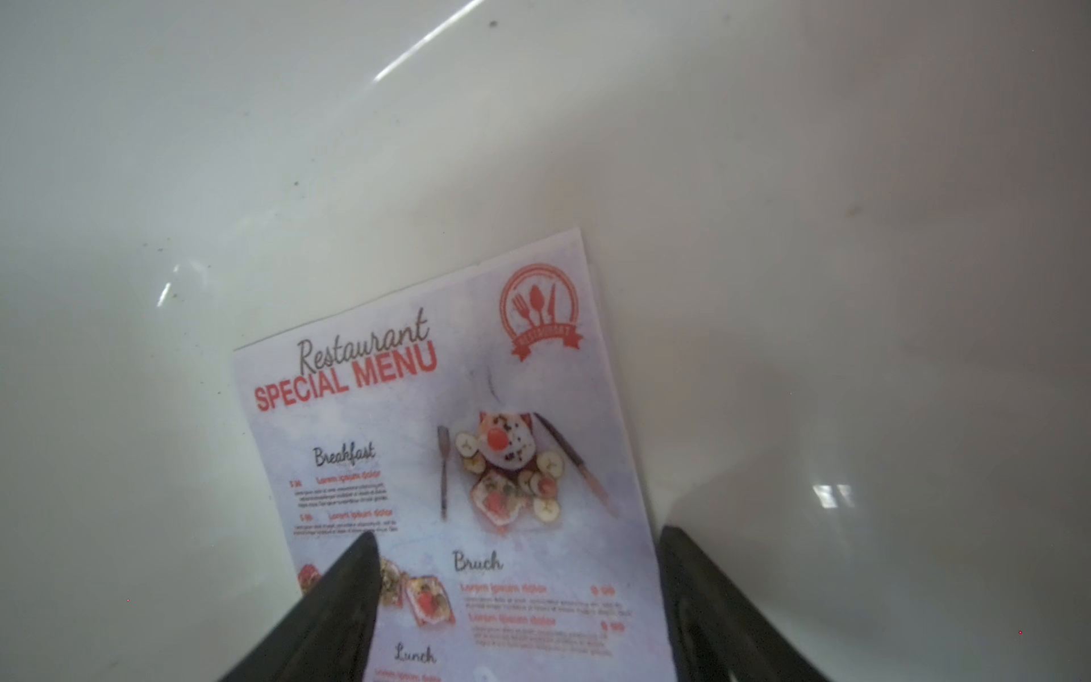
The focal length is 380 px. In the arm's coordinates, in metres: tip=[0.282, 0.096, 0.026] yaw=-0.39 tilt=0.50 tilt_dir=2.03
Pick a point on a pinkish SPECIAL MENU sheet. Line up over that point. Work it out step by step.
Pinkish SPECIAL MENU sheet: at (433, 410)
Spot straight below the gripper: (540, 527)
Error right in the image ≈ -0.034 m
Error up in the image ≈ 0.027 m
Image right, in the arm's axes = (cos(yaw), sin(yaw)) = (cos(-0.39), sin(-0.39)) = (0.925, -0.380)
Image up, in the arm's axes = (-sin(yaw), cos(yaw)) = (0.380, 0.925)
Move = error right · image right + error up · image up = -0.034 · (0.925, -0.380) + 0.027 · (0.380, 0.925) = (-0.021, 0.038) m
Goal = tip + move = (0.282, 0.096) + (-0.021, 0.038) = (0.261, 0.134) m
Length of the move = √((-0.021)² + 0.038²) = 0.043 m
Lined up before the move (within 0.02 m)? 0.043 ≥ 0.02, so no
